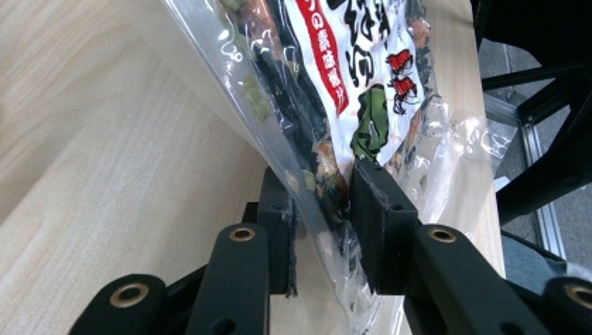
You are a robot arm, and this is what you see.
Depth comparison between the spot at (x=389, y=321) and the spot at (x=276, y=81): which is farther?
The spot at (x=389, y=321), by depth.
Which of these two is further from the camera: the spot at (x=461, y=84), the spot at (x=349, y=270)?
The spot at (x=461, y=84), I'd say.
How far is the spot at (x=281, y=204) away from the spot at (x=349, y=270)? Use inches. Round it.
Somewhere around 2 inches.
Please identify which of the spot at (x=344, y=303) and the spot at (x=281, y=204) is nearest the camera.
Looks like the spot at (x=281, y=204).
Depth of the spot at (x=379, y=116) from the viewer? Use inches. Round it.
Looks like 5 inches.
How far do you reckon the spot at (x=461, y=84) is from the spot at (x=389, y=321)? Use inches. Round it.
Estimated: 8 inches.
